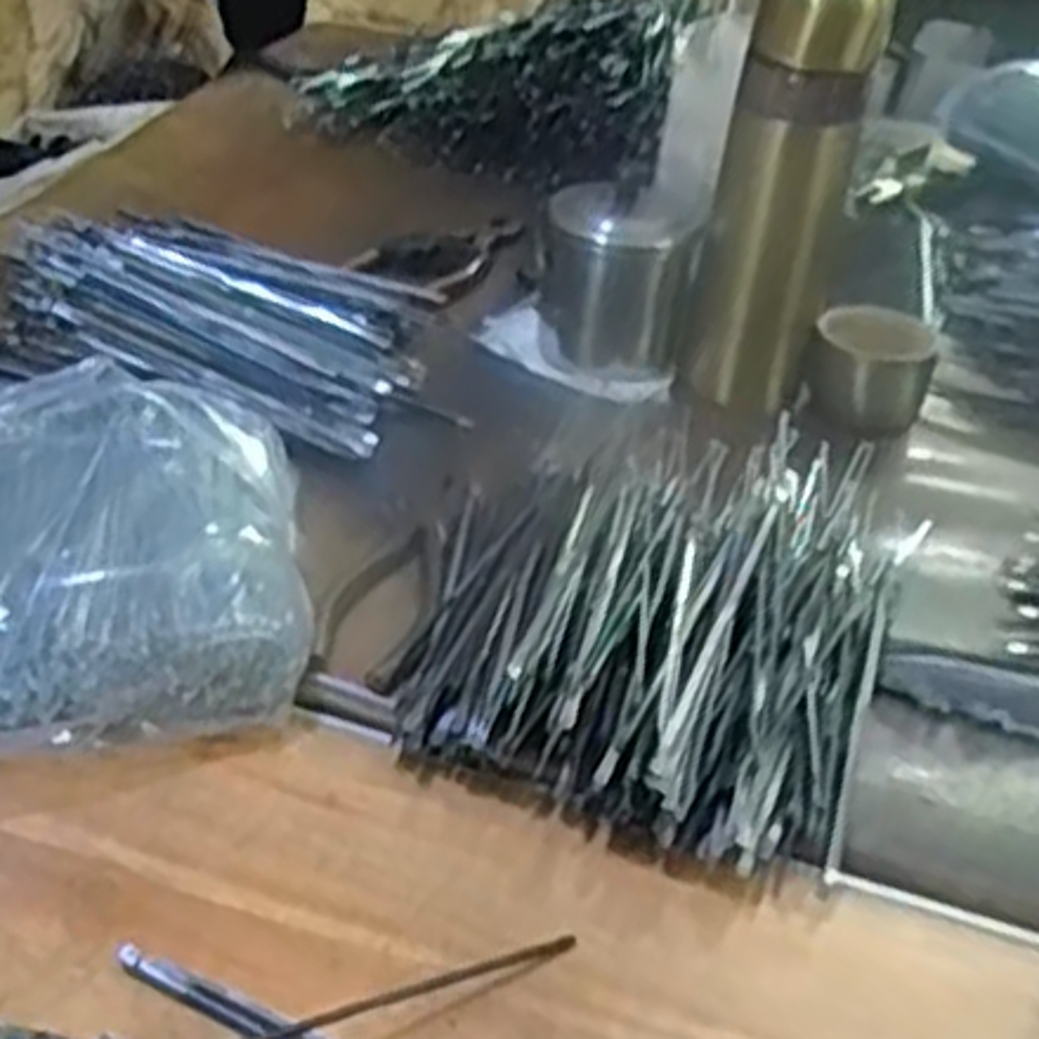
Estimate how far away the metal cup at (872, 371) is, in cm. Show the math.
Endpoints: (807, 365), (936, 365)
Real span: about 7.0 cm
Apparent span = 936 - 807 = 129 px
Focal length: about 1480 px
Distance = focal length * real span / apparent span = 1480 * 7.0 / 129 = 80.3 cm
